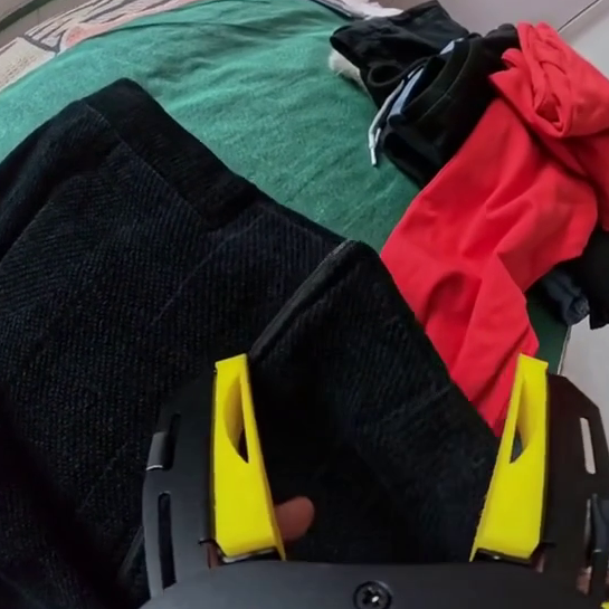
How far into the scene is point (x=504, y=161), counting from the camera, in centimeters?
28.8
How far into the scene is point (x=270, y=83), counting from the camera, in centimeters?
38.4
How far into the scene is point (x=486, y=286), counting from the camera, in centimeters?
26.9
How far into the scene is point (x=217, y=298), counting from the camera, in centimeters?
23.6
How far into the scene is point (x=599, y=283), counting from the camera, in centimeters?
31.4
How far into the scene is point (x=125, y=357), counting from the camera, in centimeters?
20.5
